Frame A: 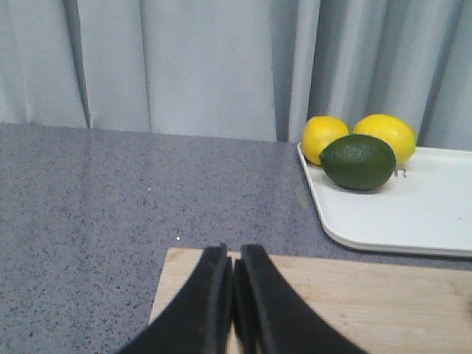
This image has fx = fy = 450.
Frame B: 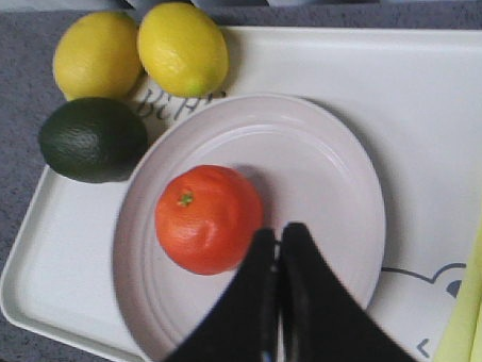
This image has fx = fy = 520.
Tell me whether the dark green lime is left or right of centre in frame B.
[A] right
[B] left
B
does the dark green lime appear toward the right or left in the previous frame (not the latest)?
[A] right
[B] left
A
